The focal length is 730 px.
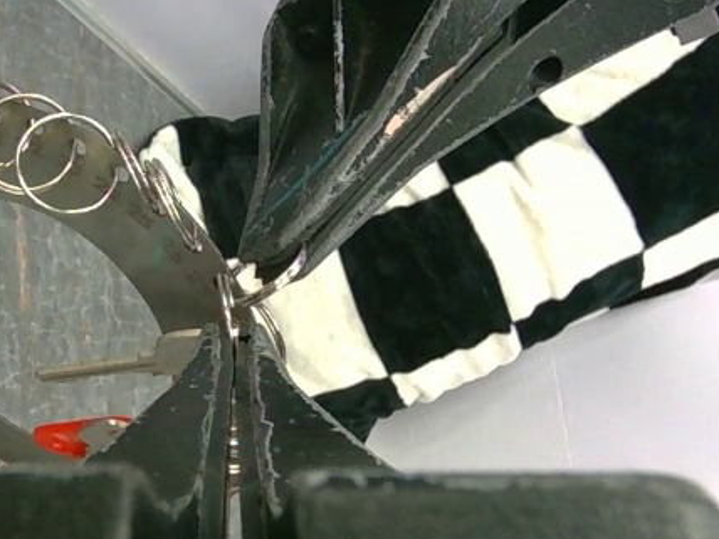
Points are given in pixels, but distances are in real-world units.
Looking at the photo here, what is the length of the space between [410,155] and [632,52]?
58.5 cm

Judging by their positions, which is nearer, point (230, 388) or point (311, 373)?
point (230, 388)

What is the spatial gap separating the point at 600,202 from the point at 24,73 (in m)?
0.522

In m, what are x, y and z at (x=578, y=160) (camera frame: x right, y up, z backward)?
(0.194, 0.099, -0.695)

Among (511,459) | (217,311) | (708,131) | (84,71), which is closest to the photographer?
(217,311)

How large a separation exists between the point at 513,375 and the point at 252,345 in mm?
822

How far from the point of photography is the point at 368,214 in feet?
0.569

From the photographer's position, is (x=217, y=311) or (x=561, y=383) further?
(x=561, y=383)

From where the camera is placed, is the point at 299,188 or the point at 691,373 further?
the point at 691,373

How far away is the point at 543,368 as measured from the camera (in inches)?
35.62

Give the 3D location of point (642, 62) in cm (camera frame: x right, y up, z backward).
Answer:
(24.5, 18.3, -68.2)

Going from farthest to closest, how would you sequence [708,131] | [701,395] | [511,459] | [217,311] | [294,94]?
1. [511,459]
2. [701,395]
3. [708,131]
4. [294,94]
5. [217,311]

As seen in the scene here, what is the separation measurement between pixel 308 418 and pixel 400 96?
92mm

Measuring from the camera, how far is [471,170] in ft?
2.270

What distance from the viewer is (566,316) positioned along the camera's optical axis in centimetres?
78.7

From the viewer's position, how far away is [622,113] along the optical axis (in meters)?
0.689

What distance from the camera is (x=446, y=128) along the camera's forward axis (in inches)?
6.79

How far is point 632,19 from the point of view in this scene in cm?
17.4

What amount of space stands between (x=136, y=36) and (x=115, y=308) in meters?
0.333

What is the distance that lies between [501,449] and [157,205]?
79.8 cm

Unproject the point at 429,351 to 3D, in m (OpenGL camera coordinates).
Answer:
(0.064, -0.079, -0.724)

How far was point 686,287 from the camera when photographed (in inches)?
34.28

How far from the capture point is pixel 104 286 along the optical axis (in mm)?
578
